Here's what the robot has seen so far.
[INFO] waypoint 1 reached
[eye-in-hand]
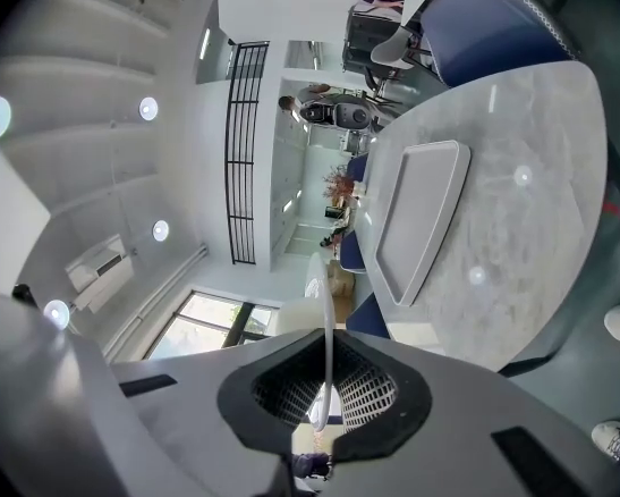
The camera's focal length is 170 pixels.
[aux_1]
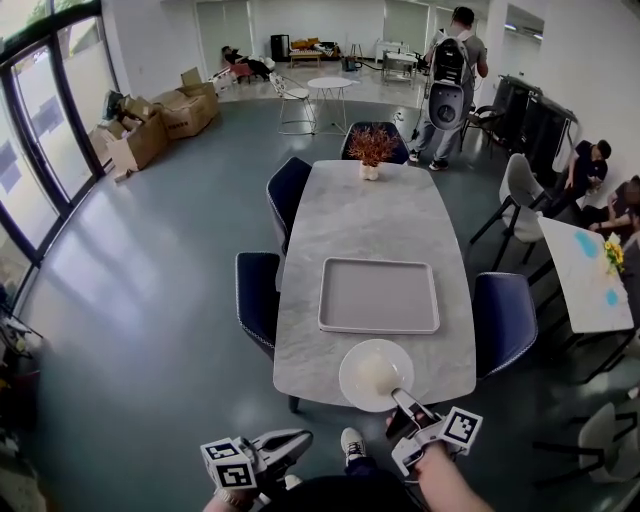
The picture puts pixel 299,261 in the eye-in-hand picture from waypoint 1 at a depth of 19.2 feet.
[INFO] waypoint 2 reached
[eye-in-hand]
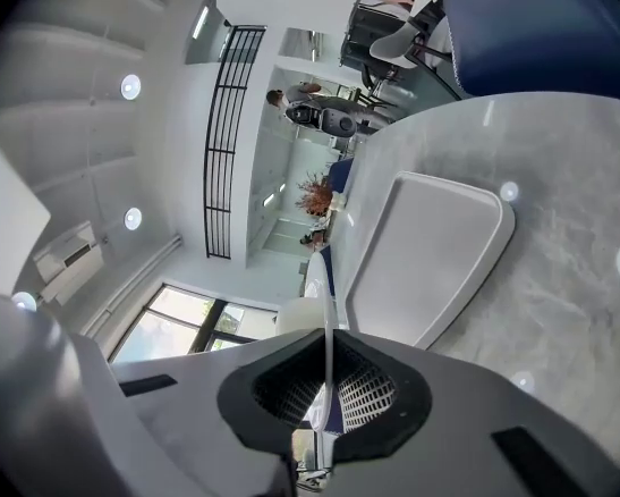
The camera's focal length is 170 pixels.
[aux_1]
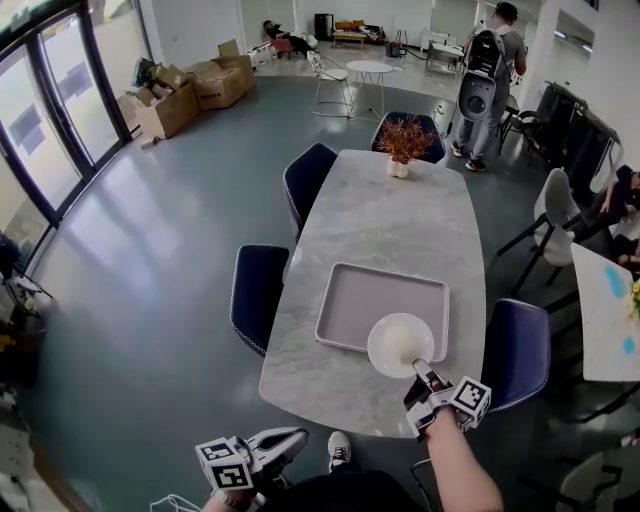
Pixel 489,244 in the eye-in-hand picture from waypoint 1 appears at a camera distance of 0.6 feet.
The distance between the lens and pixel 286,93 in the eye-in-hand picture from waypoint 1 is 10.6 feet.
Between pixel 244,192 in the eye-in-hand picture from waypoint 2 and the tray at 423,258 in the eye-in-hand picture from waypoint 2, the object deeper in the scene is pixel 244,192 in the eye-in-hand picture from waypoint 2.
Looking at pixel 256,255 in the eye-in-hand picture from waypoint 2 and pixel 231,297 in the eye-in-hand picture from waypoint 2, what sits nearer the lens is pixel 231,297 in the eye-in-hand picture from waypoint 2.
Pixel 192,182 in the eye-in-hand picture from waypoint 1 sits 13.8 feet from the camera.
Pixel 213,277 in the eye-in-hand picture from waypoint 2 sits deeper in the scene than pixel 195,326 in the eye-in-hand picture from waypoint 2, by 3.2 feet.
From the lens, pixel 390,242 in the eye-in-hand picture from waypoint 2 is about 1.1 feet away.
